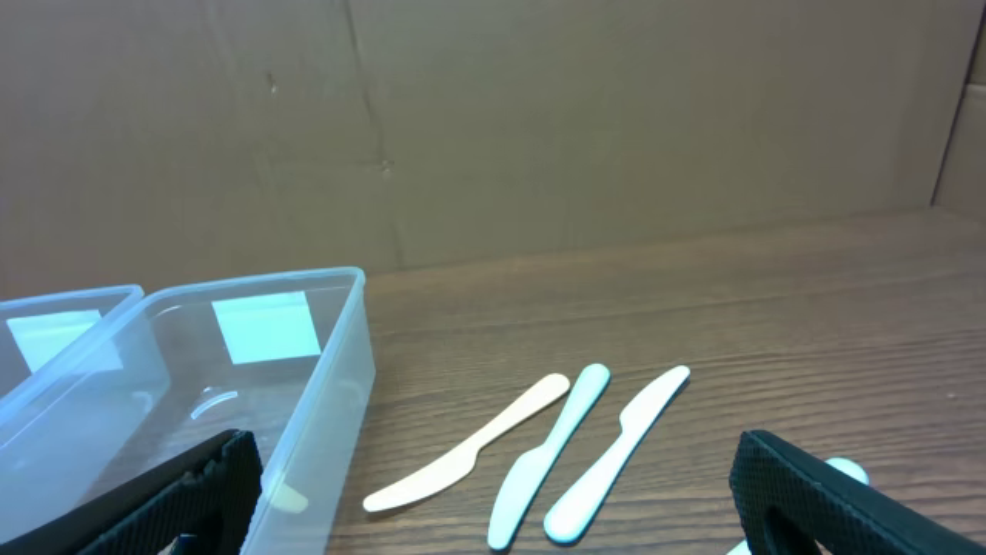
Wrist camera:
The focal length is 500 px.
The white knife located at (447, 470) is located 26 centimetres from the end effector's fingertips.
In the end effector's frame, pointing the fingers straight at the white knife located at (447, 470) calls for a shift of 3 centimetres left and 18 centimetres down.
